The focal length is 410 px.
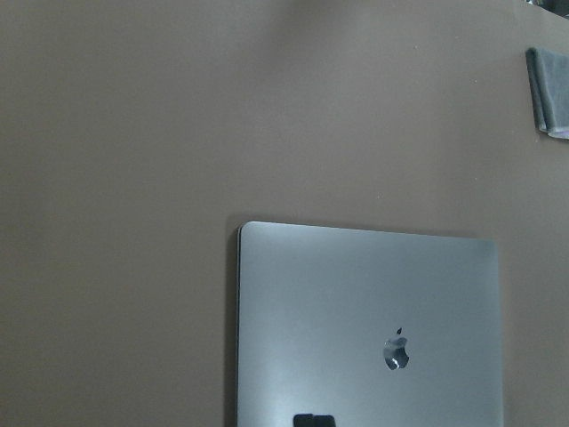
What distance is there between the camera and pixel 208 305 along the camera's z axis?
0.302 m

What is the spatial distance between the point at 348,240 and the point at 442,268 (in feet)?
0.374

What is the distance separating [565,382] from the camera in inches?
19.15

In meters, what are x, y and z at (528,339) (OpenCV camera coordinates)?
(0.276, 0.140, 0.465)

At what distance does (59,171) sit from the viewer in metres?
0.270

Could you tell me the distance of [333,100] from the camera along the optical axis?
0.383m

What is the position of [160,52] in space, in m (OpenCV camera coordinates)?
(-0.094, -0.124, 0.313)

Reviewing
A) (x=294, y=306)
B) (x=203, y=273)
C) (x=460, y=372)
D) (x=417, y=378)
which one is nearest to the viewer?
(x=203, y=273)

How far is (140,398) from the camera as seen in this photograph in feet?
0.900

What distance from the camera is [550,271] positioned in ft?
1.646

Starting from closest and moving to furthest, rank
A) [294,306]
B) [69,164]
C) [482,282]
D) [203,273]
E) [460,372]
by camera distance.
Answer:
1. [69,164]
2. [203,273]
3. [294,306]
4. [460,372]
5. [482,282]

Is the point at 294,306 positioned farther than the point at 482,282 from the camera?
No

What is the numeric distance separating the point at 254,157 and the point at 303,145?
1.94 inches

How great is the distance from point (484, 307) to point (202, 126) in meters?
0.334

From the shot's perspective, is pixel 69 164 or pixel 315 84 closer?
pixel 69 164

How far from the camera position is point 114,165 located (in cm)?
28.6

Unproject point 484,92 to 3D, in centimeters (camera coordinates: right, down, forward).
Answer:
(23.7, -14.5, 48.9)

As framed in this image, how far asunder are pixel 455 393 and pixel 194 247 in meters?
0.285

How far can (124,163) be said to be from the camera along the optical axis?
290 mm

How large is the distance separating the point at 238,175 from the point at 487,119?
32.7 centimetres

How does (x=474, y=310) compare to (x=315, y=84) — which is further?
(x=474, y=310)

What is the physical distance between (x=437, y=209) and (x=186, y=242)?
0.863 ft

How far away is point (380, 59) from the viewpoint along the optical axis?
418 mm
